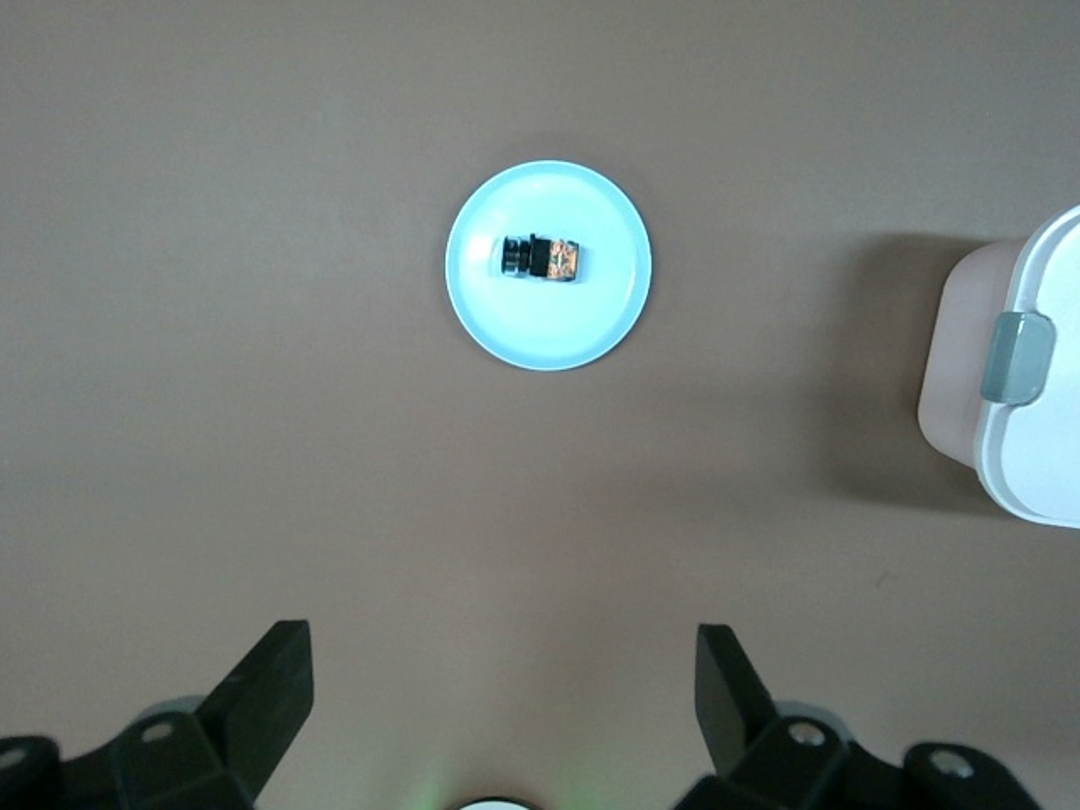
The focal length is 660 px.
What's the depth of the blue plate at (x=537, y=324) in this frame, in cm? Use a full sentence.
The blue plate at (x=537, y=324) is at a depth of 61.2 cm.

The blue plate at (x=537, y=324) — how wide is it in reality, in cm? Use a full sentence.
In reality, the blue plate at (x=537, y=324) is 18.5 cm wide.

